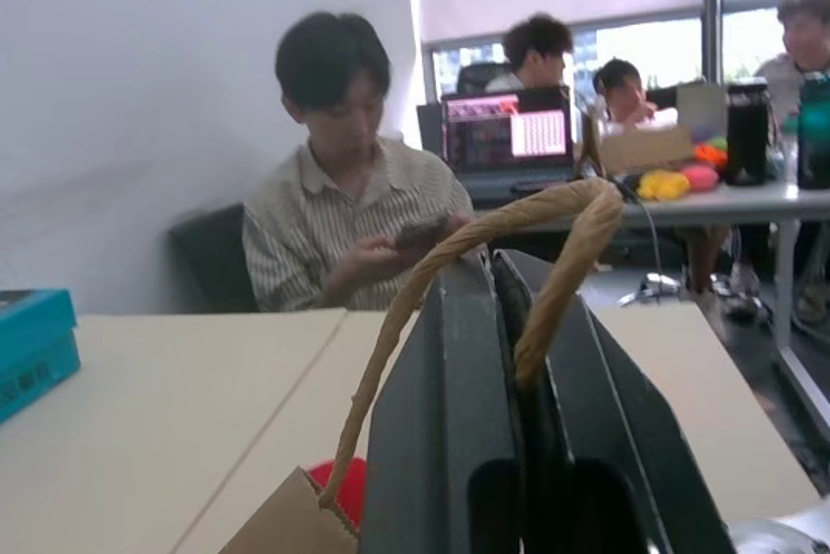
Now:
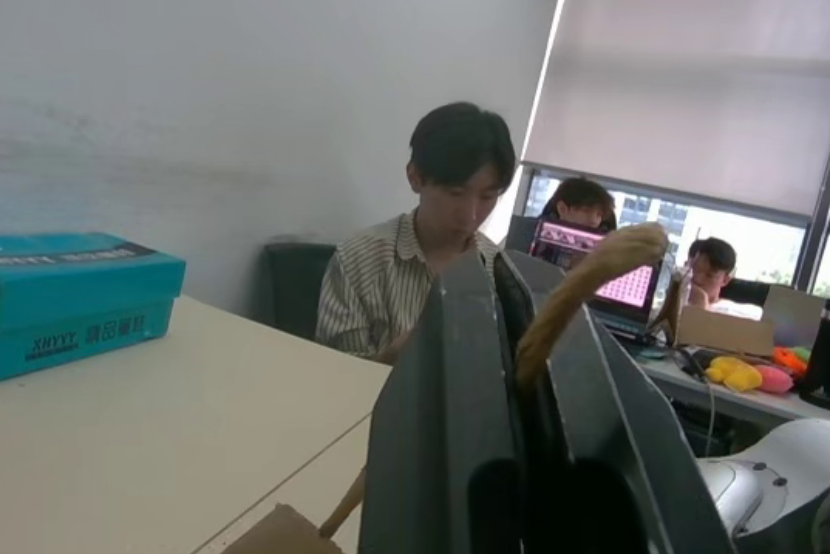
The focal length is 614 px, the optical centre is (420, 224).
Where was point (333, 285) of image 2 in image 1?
[254, 242]
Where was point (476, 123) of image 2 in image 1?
[334, 34]
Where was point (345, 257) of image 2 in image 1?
[255, 211]
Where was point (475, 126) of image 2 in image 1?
[333, 38]
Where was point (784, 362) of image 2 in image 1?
[705, 158]
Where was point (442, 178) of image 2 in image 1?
[319, 102]
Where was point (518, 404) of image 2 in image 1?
on the gripper
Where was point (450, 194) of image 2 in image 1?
[333, 115]
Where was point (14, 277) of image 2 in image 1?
out of view
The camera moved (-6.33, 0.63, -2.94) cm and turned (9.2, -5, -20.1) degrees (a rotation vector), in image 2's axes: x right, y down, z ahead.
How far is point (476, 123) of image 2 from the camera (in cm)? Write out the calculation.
In image 1: (334, 34)
Lens distortion: small
Without the rotation = (334, 34) rotated by (-9.2, 5, 20.1) degrees = (440, 129)
Parallax in x = 440 − 476 = -36 px
Pixels from centre = 440 − 420 = 20 px
Depth = (focal length × move right − pixels from centre × move ahead) / parallax = (614 × (-6.33) − 20 × (-2.94)) / (-36) = (-3886.62 − (-58.8)) / (-36) = -3827.82 / (-36) = 106.3 cm
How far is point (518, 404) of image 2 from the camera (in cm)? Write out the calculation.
In image 1: it moves with the camera, so can't triangulate
Estimated depth ≈ 6.4 cm
